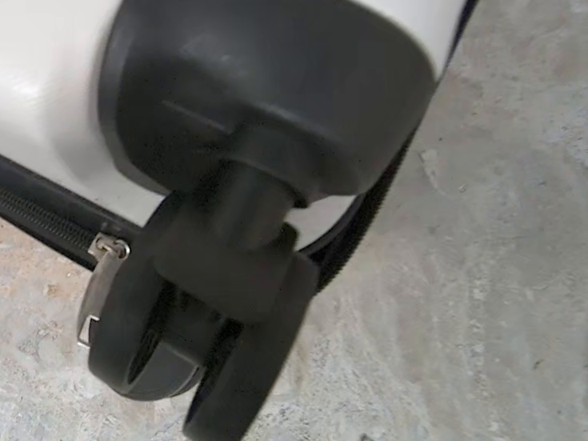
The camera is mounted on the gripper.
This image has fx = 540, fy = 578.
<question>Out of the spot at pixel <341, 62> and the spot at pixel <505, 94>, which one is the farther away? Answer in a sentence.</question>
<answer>Of the spot at pixel <341, 62> and the spot at pixel <505, 94>, the more distant from the viewpoint is the spot at pixel <505, 94>.</answer>
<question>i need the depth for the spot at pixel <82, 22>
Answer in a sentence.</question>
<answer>The spot at pixel <82, 22> is at a depth of 4.5 inches.</answer>
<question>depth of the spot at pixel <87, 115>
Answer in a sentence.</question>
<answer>The spot at pixel <87, 115> appears at a camera distance of 4.9 inches.</answer>
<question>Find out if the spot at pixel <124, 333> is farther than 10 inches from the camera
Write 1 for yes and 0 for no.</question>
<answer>0</answer>
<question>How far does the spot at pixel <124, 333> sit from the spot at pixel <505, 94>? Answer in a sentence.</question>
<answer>Measured point to point, the spot at pixel <505, 94> and the spot at pixel <124, 333> are 11.3 inches apart.</answer>
